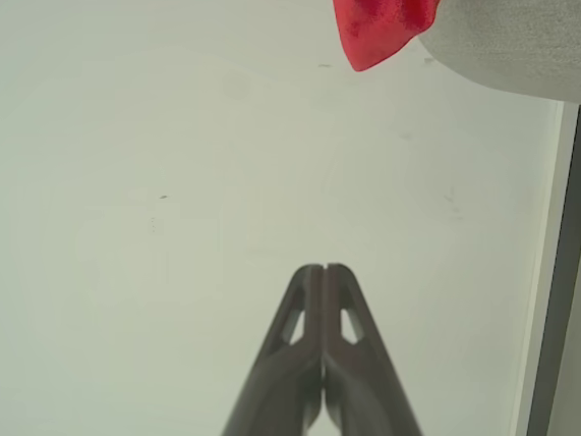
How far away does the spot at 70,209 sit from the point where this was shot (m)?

roughly 0.649 meters

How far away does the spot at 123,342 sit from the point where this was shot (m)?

roughly 0.715 meters

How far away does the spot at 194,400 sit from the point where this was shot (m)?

roughly 0.756 meters

